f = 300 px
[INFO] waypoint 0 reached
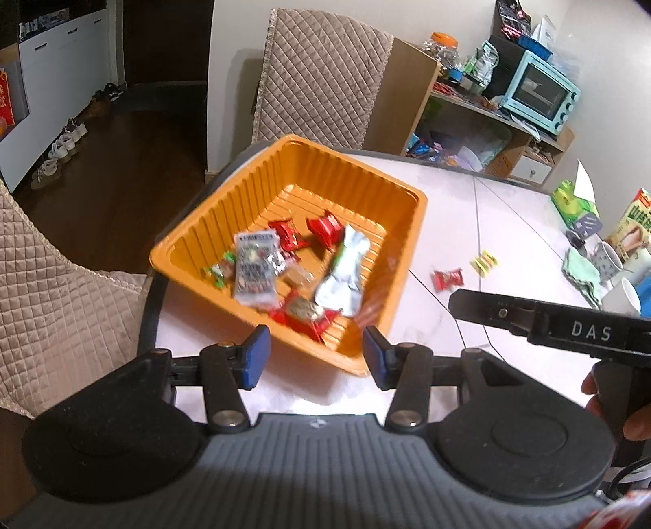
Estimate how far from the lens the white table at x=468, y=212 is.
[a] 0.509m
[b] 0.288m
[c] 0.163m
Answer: a
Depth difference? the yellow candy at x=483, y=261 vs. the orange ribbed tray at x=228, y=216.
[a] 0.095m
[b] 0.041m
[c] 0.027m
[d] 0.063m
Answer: a
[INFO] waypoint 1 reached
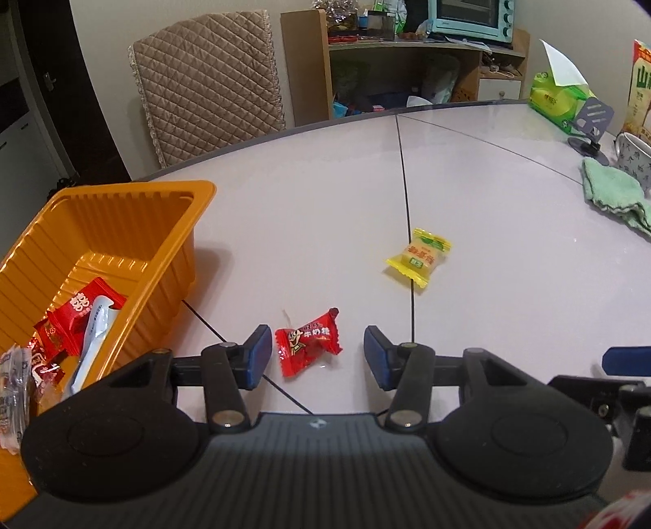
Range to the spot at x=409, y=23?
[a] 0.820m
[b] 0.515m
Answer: a
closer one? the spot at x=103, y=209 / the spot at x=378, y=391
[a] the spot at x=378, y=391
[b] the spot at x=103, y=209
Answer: a
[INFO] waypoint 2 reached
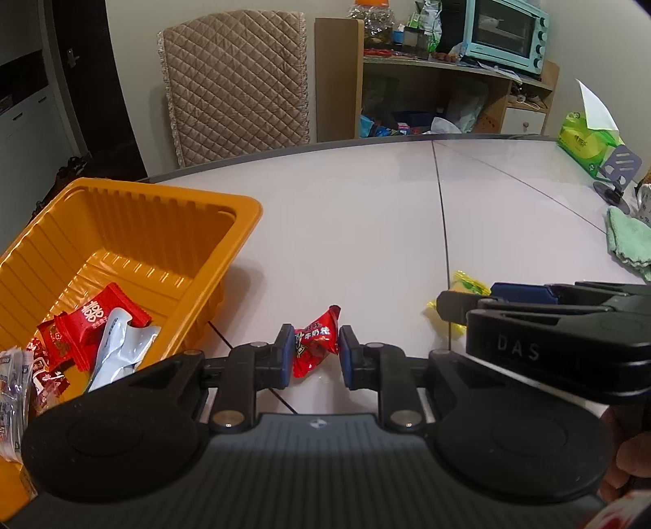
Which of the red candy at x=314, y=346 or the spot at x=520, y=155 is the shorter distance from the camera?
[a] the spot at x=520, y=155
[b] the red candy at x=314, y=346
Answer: b
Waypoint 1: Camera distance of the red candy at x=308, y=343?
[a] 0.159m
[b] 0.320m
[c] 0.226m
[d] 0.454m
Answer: a
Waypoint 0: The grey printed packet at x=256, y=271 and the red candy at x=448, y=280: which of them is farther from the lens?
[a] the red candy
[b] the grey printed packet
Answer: a
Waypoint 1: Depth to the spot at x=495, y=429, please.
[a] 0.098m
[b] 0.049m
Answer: b
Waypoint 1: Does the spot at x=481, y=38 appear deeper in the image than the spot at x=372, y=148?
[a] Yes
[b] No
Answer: a
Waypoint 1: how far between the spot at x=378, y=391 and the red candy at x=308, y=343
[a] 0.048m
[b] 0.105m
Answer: a
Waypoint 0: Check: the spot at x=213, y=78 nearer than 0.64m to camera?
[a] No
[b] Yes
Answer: a
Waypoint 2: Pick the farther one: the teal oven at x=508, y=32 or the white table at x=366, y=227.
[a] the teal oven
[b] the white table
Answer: a
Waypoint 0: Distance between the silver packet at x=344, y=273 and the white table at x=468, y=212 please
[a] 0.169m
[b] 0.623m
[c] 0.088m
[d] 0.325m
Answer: d
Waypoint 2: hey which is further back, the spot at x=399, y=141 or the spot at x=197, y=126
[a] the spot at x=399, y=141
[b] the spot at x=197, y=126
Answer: b
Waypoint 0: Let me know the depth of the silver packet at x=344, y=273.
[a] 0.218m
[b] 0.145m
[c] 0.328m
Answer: c
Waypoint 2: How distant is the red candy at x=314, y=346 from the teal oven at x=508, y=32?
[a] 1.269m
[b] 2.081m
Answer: a
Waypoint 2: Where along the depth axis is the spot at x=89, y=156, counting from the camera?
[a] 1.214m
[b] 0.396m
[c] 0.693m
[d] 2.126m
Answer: d
